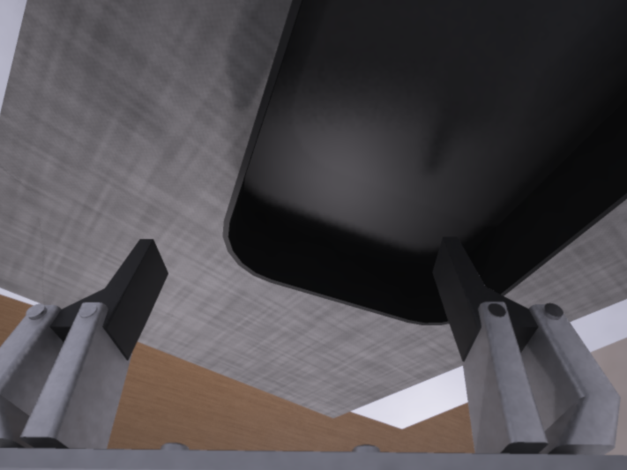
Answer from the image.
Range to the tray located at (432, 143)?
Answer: 13.7 centimetres
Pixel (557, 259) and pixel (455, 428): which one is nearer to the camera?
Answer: Pixel (557, 259)
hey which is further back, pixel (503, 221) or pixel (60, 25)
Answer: Pixel (503, 221)
